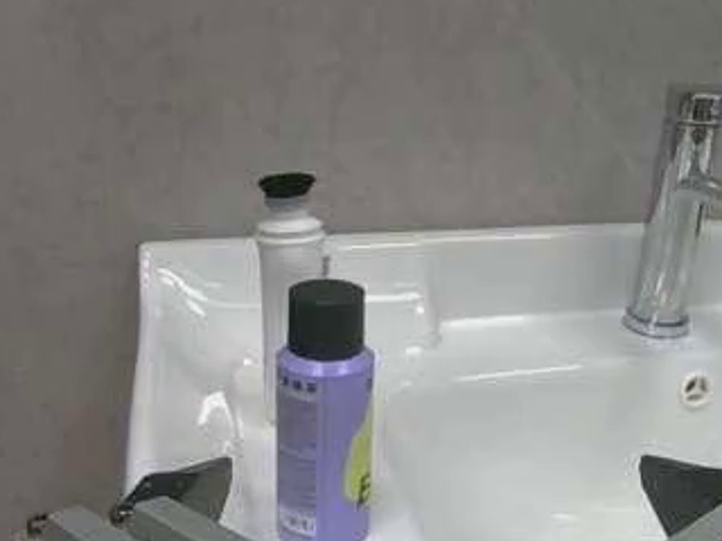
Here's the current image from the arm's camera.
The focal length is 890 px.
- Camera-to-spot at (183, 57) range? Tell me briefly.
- 0.631 m, roughly.
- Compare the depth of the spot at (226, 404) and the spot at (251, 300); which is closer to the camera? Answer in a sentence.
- The spot at (226, 404) is closer.
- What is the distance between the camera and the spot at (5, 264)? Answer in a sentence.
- It's about 0.648 m away.
